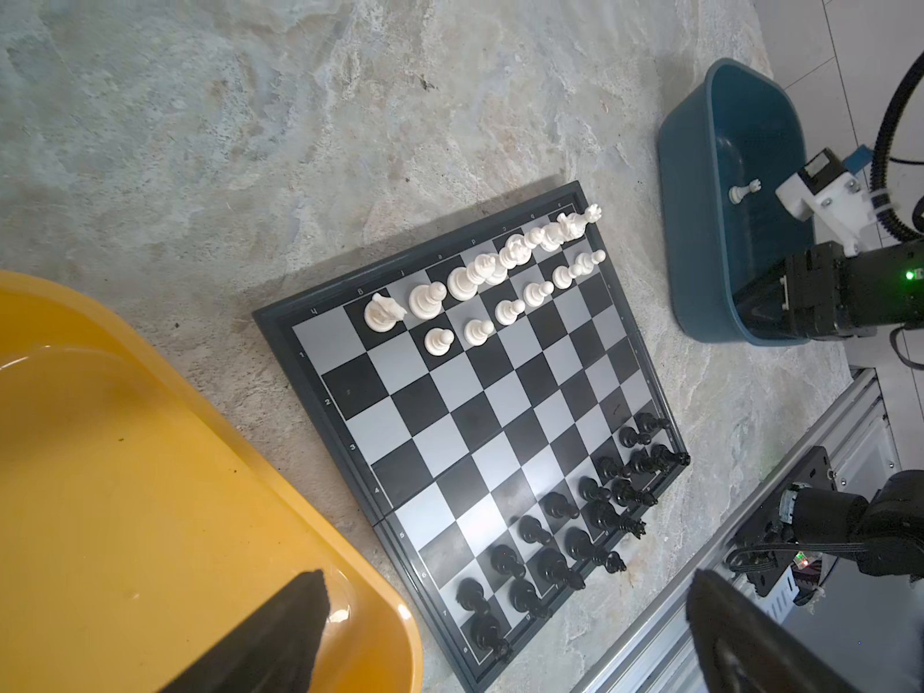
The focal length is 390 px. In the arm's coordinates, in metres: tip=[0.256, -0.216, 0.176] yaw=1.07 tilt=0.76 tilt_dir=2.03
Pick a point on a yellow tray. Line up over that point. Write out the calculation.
Yellow tray: pixel (143, 530)
Going straight down, the gripper lands at: (378, 497)
Error right in the image ≈ -0.106 m
Error up in the image ≈ -0.008 m
Image right, in the arm's axes = (cos(yaw), sin(yaw)) = (cos(1.07), sin(1.07)) = (0.480, 0.877)
Image up, in the arm's axes = (-sin(yaw), cos(yaw)) = (-0.877, 0.480)
Move = error right · image right + error up · image up = -0.106 · (0.480, 0.877) + (-0.008) · (-0.877, 0.480) = (-0.044, -0.097) m
Target = tip + move = (0.256, -0.216) + (-0.044, -0.097) = (0.212, -0.313) m
Distance to move = √((-0.044)² + (-0.097)²) = 0.107 m
Lined up to begin with (within 0.02 m)? 0.107 ≥ 0.02, so no
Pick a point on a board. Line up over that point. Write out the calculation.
Board: pixel (466, 431)
Going straight down, the gripper lands at: (378, 497)
Error right in the image ≈ 0.053 m
Error up in the image ≈ 0.034 m
Image right, in the arm's axes = (cos(yaw), sin(yaw)) = (cos(1.07), sin(1.07)) = (0.480, 0.877)
Image up, in the arm's axes = (-sin(yaw), cos(yaw)) = (-0.877, 0.480)
Move = error right · image right + error up · image up = 0.053 · (0.480, 0.877) + 0.034 · (-0.877, 0.480) = (-0.004, 0.063) m
Target = tip + move = (0.256, -0.216) + (-0.004, 0.063) = (0.252, -0.153) m
Distance to move = √((-0.004)² + 0.063²) = 0.063 m
Lined up to begin with (within 0.02 m)? 0.063 ≥ 0.02, so no
